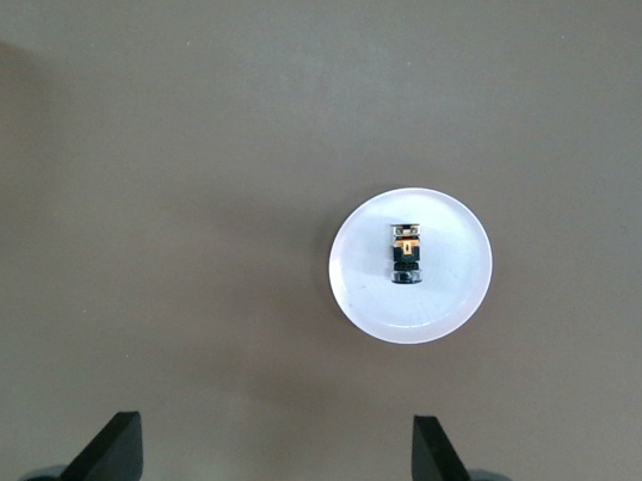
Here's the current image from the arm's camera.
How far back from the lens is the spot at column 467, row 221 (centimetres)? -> roughly 52.7 cm
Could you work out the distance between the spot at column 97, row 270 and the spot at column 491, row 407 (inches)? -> roughly 20.7 in
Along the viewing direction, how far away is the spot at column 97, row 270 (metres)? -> roughly 0.567 m
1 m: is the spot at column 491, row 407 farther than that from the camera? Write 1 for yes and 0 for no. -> 0
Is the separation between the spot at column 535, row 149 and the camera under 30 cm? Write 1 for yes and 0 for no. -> 0
